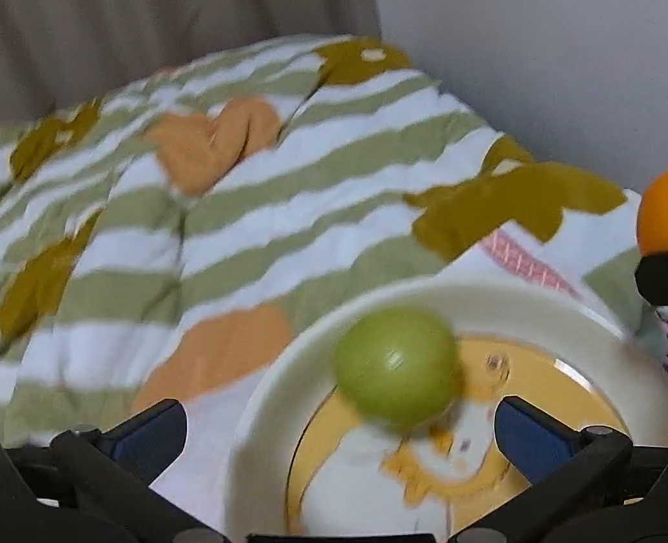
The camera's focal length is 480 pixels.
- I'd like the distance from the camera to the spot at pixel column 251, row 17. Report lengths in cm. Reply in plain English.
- Looking through the camera, the spot at pixel column 251, row 17 is about 114.1 cm away.
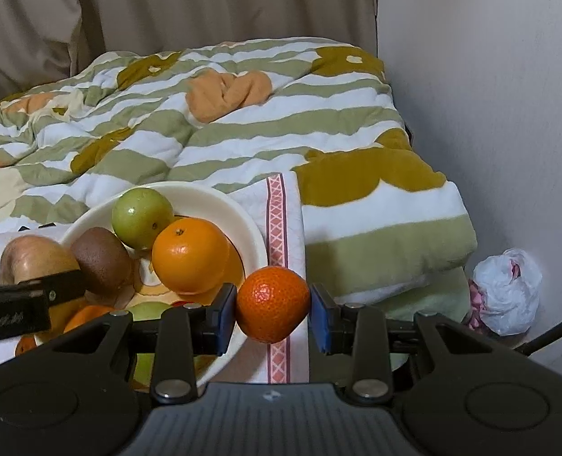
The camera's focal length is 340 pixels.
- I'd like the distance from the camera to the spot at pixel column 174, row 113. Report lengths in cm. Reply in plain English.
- Looking through the camera, the spot at pixel column 174, row 113 is about 70.6 cm away.
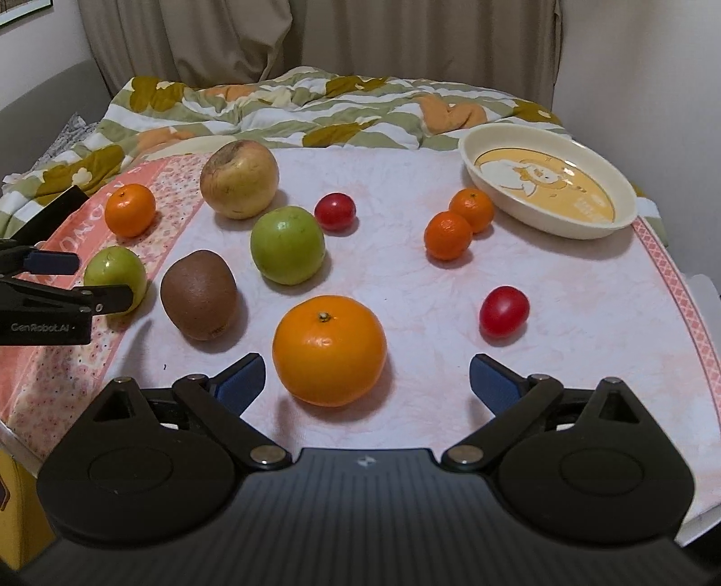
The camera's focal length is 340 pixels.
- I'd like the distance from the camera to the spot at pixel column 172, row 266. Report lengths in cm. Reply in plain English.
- Looking through the camera, the spot at pixel column 172, row 266 is about 19.9 cm away.
